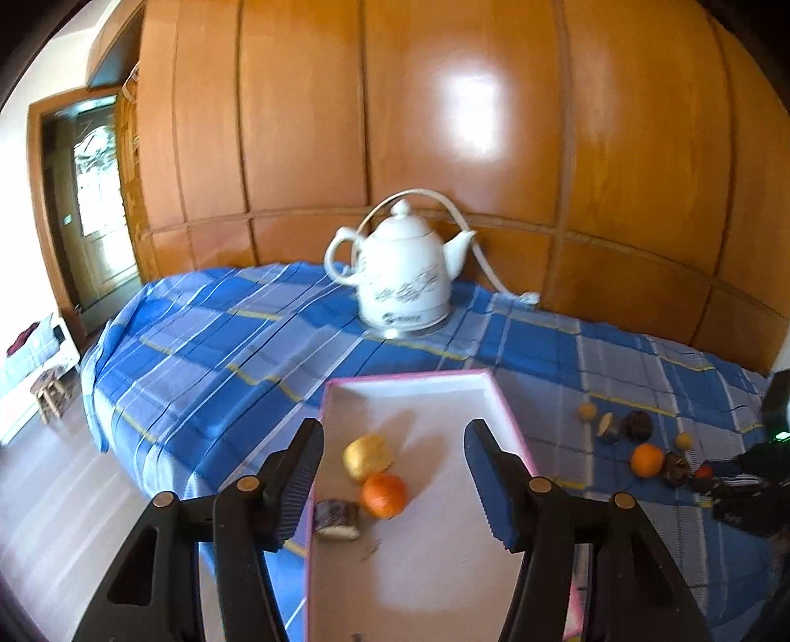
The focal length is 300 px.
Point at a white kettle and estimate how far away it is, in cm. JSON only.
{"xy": [403, 274], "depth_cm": 41.4}
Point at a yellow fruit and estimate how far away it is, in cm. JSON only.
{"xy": [368, 457], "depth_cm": 25.5}
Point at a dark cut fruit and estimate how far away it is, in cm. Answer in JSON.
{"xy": [337, 519], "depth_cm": 19.6}
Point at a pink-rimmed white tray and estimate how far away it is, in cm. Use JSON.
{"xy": [420, 385], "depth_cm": 34.7}
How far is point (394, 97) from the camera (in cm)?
43.6
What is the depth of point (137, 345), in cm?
48.1
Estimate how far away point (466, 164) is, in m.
0.470
